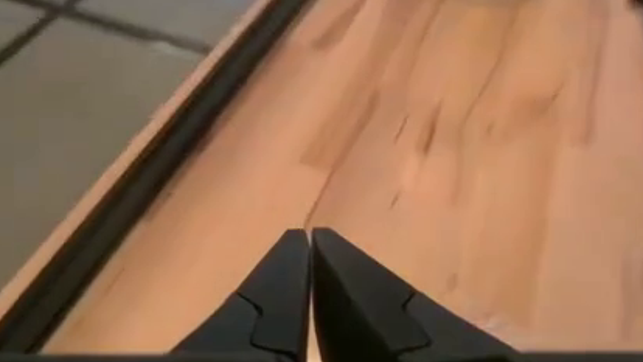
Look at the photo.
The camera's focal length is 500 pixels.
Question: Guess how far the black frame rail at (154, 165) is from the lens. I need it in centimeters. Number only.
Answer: 32.0

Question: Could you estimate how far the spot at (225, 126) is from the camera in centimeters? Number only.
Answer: 36.1

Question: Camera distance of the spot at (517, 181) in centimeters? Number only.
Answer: 33.8

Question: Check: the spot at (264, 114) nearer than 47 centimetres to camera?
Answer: yes

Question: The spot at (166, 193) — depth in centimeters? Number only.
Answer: 32.3

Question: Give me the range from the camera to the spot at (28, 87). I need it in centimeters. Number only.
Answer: 163.6

